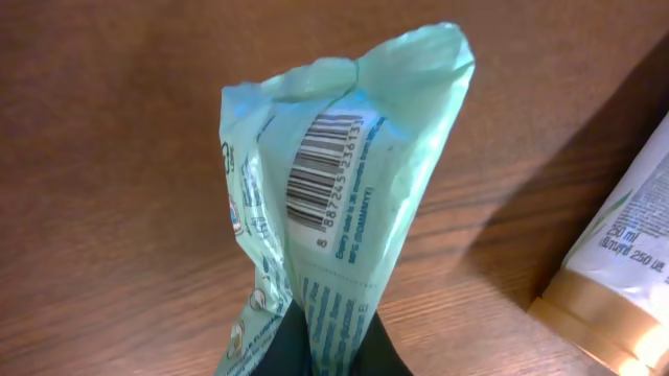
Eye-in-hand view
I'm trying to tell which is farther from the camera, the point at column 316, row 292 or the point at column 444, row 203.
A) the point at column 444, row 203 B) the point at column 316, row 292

A)

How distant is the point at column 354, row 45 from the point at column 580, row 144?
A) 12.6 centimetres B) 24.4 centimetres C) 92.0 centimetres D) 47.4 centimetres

A)

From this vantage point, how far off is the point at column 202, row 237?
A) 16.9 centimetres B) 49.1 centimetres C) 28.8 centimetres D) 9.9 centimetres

A)

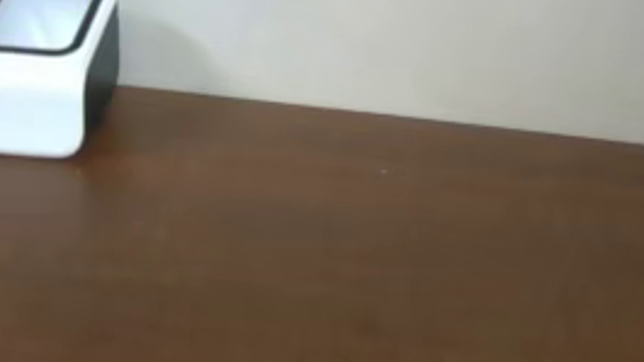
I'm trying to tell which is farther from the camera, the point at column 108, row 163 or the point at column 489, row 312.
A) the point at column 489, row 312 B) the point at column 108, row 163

B)

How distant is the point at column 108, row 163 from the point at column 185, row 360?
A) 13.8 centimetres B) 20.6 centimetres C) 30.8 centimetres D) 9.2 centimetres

B)

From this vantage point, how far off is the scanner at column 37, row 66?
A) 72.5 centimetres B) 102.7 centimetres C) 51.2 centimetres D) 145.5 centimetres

C)

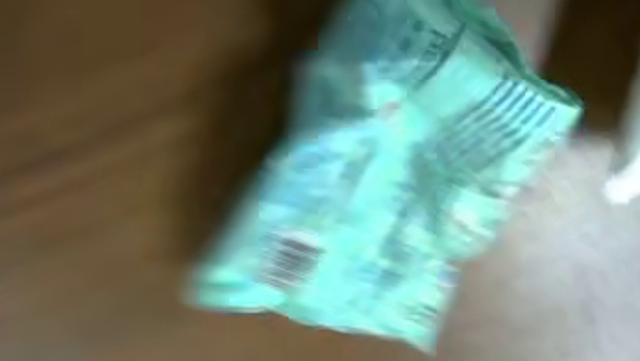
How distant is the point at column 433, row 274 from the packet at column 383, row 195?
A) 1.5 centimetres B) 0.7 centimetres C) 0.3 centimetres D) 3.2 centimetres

D)

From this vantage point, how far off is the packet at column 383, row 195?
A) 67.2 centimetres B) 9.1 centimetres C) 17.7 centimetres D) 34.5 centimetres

C)

